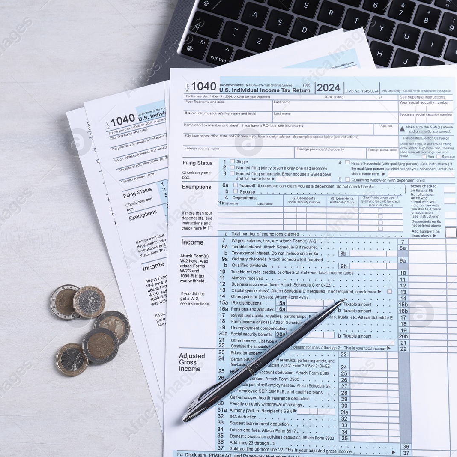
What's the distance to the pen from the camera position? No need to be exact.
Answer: Its depth is about 43 cm.
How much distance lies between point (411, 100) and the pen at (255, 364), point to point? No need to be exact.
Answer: They're about 22 cm apart.
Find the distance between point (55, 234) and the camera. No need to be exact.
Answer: Point (55, 234) sits about 46 cm away.
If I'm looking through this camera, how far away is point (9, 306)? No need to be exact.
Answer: Point (9, 306) sits about 46 cm away.
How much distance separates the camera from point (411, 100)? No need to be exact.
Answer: The camera is 44 cm from point (411, 100).
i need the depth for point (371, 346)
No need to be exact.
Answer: Maybe 43 cm.
